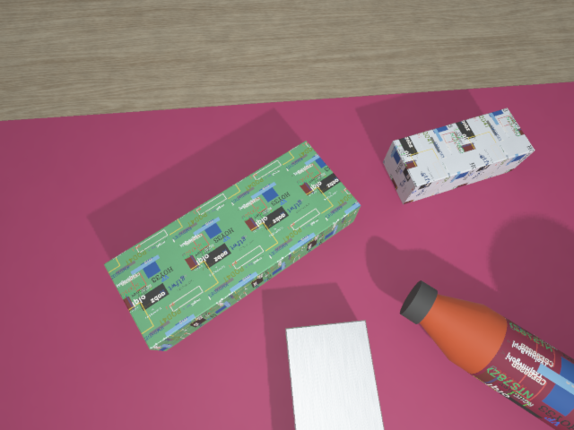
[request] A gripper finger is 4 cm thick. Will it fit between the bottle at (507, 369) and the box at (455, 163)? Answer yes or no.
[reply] yes
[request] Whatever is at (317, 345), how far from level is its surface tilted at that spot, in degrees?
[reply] 0°
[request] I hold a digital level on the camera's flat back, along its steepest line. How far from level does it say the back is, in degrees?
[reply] 22°
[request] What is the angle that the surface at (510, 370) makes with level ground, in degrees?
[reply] 31°
